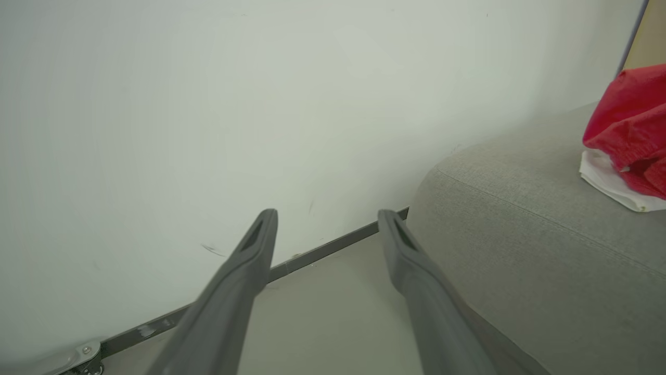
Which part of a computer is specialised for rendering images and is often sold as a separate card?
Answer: The graphics processor (GPU)
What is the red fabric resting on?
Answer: The red fabric is on top of the grey upholstered furniture, with some white material under it.
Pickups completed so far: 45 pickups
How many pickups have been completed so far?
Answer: 45 pickups have been completed so far.
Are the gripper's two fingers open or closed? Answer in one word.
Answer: Open
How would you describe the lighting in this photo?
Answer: Soft and fairly even
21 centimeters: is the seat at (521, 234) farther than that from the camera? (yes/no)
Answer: Yes.
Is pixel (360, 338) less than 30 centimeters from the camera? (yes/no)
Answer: No.
